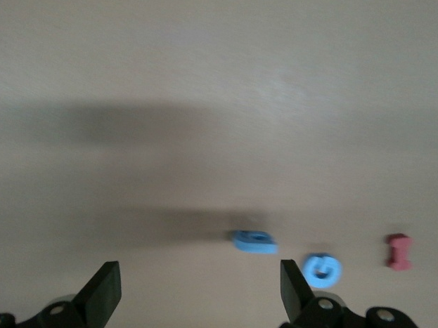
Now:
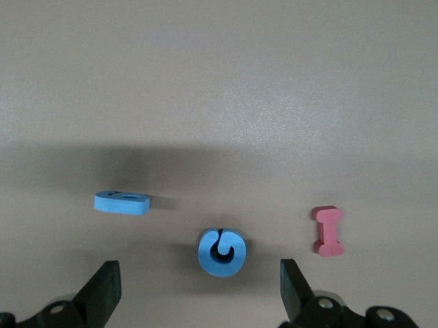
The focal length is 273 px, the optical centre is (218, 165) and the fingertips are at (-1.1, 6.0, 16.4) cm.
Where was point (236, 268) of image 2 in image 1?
[333, 282]
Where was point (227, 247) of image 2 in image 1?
[328, 268]
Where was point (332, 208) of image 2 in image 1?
[404, 236]
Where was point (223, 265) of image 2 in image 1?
[325, 281]
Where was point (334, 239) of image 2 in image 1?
[404, 259]
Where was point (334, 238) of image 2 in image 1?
[404, 258]
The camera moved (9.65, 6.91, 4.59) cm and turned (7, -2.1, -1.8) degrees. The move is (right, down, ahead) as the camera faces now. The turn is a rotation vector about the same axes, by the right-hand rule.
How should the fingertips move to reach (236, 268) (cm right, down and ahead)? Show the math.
In image 1: (333, 282)
Lens distortion: small
Corrected for the turn = (333, 282) rotated by (-7, 2.1, 1.8) degrees = (348, 330)
Parallax in x = 348 - 236 = 112 px
Pixels from centre = 348 - 218 = 130 px
Depth = (focal length · move right - pixels from centre · move ahead) / parallax = (273 · 9.65 - 130 · 4.59) / 112 = (2634.45 - 596.7) / 112 = 2037.75 / 112 = 18.2 cm
Right of the camera = (x - centre x) · depth / focal length = (236 - 218) · 18.2 / 273 = 1.2 cm
Down from the camera = (y - centre y) · depth / focal length = (268 - 165) · 18.2 / 273 = 6.9 cm
From the fingertips = (right, down, depth) - fingertips = (1.2, 6.9, 18.2) - (-1.1, 6.0, 16.4) = (2.3, 0.9, 1.8) cm
Between the fingers? no
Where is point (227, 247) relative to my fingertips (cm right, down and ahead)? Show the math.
In image 1: (328, 268)
Lens distortion: small
Corrected for the turn = (328, 268) rotated by (-7, 2.1, 1.8) degrees = (343, 314)
Parallax in x = 343 - 227 = 116 px
Pixels from centre = 343 - 218 = 125 px
Depth = (focal length · move right - pixels from centre · move ahead) / parallax = (273 · 9.65 - 125 · 4.59) / 116 = (2634.45 - 573.75) / 116 = 2060.7 / 116 = 17.8 cm
Right of the camera = (x - centre x) · depth / focal length = (227 - 218) · 17.8 / 273 = 0.6 cm
Down from the camera = (y - centre y) · depth / focal length = (247 - 165) · 17.8 / 273 = 5.3 cm
From the fingertips = (right, down, depth) - fingertips = (0.6, 5.3, 17.8) - (-1.1, 6.0, 16.4) = (1.7, -0.7, 1.4) cm
Between the fingers? maybe
